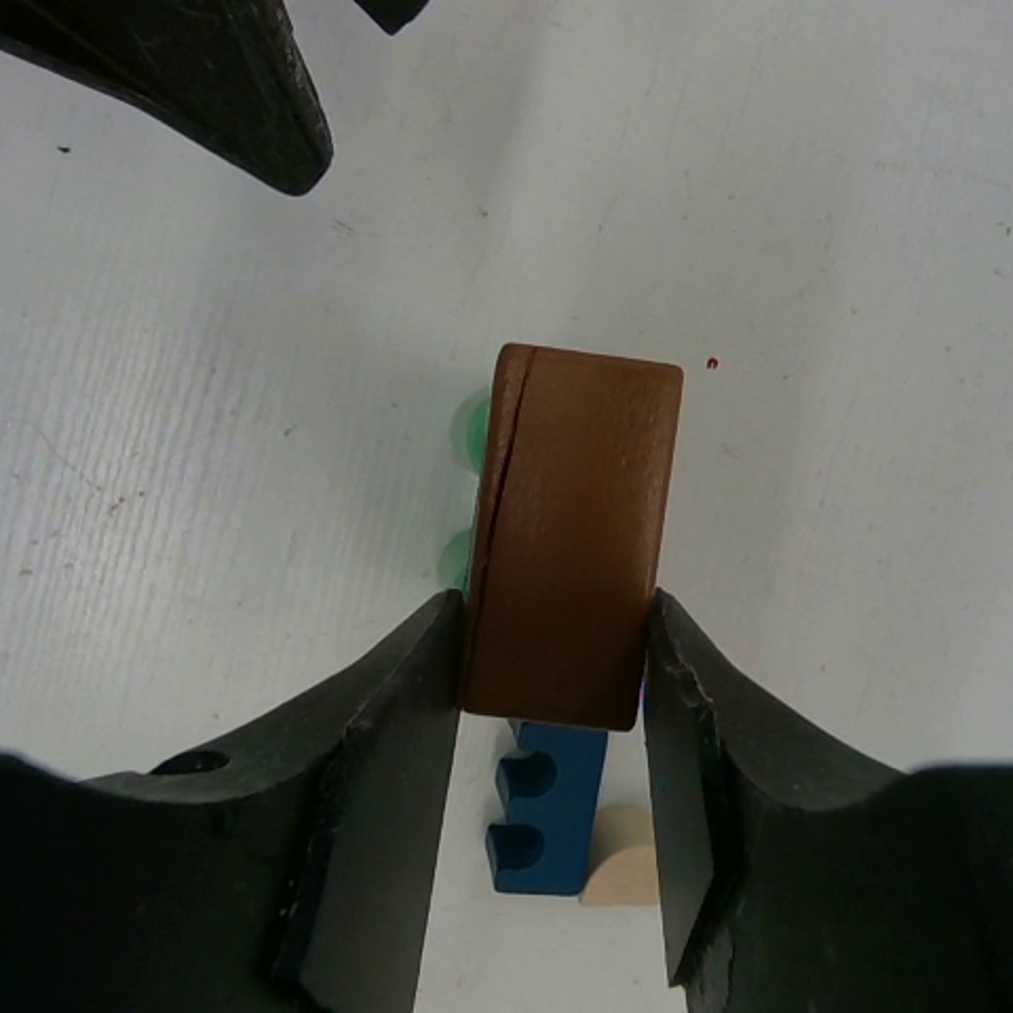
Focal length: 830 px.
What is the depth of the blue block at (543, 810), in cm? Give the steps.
Real size ≈ 3.1 cm
Opposite edges: (502, 805), (594, 817)
Apparent size = √((594 - 502)² + (817 - 805)²) = 93 px
Distance = focal length × real size / apparent size = 830 × 3.1 / 93 = 27.7 cm
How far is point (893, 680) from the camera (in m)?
0.327
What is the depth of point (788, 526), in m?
0.309
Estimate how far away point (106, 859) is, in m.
0.044
